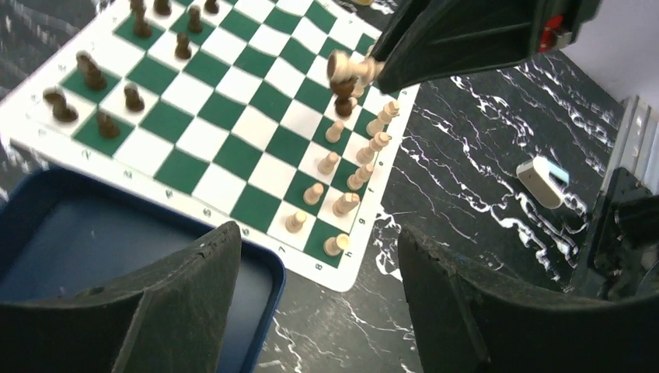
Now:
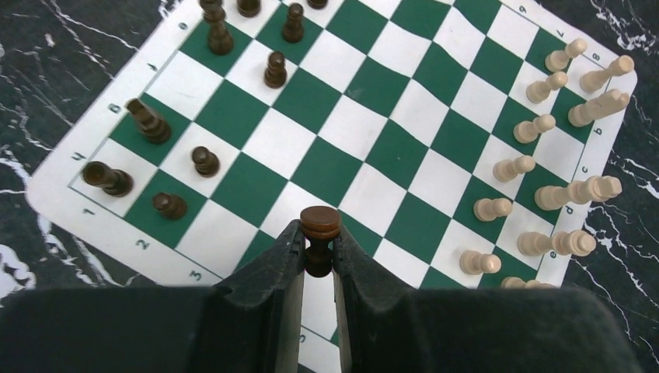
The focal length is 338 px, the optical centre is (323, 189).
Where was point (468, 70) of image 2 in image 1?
[317, 54]
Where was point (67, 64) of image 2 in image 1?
[23, 36]
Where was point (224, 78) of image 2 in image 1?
[146, 52]
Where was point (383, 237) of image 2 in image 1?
[264, 151]
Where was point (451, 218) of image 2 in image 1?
[311, 140]
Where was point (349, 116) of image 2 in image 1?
[236, 78]
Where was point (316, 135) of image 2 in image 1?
[214, 89]
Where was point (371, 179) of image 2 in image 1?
[253, 115]
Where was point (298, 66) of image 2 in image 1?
[199, 47]
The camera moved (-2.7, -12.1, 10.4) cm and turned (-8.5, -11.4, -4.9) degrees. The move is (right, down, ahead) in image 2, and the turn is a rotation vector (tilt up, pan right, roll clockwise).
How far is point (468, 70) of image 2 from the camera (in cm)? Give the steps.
In image 1: (317, 54)
Lens distortion: small
With the camera's turn undone = (317, 54) rotated by (8.5, 11.4, 4.9) degrees = (402, -9)
Disparity in y = -9 - 70 = -79 px
Pixels from centre = -9 - 189 = -198 px
Depth = (focal length * move down - pixels from centre * move ahead) / disparity = (338 * (-12.1) - (-198) * 10.4) / (-79) = (-4089.8 - (-2059.2)) / (-79) = -2030.6 / (-79) = 25.7 cm
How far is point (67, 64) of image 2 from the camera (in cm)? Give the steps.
In image 1: (23, 36)
Lens distortion: small
With the camera's turn undone = (23, 36) rotated by (8.5, 11.4, 4.9) degrees = (123, -24)
Disparity in y = -24 - 64 = -88 px
Pixels from centre = -24 - 189 = -213 px
Depth = (focal length * move down - pixels from centre * move ahead) / disparity = (338 * (-12.1) - (-213) * 10.4) / (-88) = (-4089.8 - (-2215.2)) / (-88) = -1874.6 / (-88) = 21.3 cm
